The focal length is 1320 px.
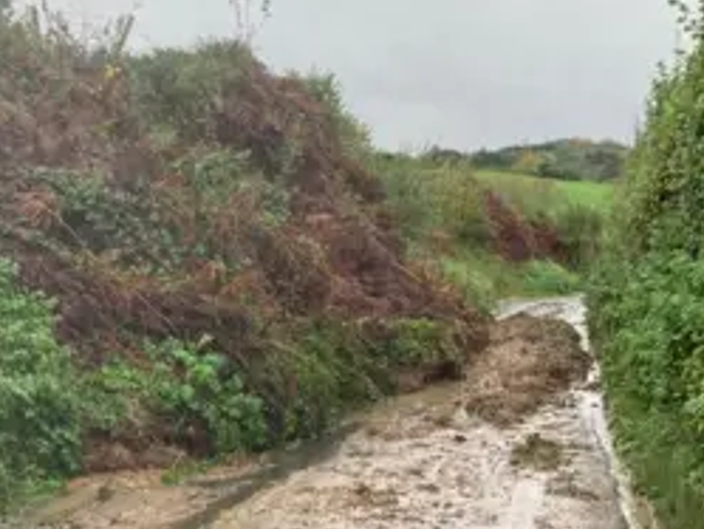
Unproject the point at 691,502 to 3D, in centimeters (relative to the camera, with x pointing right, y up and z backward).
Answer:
(242, -169, -948)

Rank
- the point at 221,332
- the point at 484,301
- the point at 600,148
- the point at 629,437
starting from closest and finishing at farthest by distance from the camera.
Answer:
the point at 629,437 < the point at 221,332 < the point at 484,301 < the point at 600,148

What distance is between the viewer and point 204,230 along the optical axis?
18020mm

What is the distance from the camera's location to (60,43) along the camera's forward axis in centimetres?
2086

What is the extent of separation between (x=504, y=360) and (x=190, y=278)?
688 centimetres

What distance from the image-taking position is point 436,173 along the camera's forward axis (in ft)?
133

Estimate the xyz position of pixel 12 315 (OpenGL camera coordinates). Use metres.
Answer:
(-3.52, -0.52, -13.73)

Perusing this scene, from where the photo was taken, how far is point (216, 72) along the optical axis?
2352 centimetres

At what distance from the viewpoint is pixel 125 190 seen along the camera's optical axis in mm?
17628

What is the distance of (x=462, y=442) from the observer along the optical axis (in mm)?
15370

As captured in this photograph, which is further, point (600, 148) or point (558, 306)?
point (600, 148)

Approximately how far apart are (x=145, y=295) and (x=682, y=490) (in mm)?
7741

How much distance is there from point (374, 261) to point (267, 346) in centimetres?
628

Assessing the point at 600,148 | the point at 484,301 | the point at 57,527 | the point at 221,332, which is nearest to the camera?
the point at 57,527

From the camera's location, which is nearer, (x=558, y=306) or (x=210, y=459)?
(x=210, y=459)

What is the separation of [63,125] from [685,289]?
10.2 m

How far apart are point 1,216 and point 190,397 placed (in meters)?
3.28

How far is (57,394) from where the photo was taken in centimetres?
1273

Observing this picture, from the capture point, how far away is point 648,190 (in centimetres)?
1779

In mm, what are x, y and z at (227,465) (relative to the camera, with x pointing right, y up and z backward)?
(-1316, -2117, -14076)

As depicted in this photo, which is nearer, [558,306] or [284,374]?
[284,374]

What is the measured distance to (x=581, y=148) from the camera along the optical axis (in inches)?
2875

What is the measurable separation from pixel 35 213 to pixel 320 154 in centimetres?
1023
